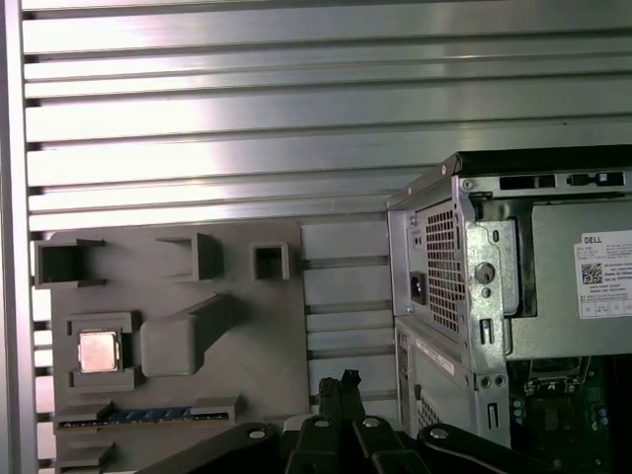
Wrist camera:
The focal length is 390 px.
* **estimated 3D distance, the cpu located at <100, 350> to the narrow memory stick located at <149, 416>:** 2.7 in
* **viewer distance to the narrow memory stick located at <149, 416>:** 12.6 in
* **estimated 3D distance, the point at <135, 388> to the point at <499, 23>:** 18.2 in
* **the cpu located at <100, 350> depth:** 12.8 in
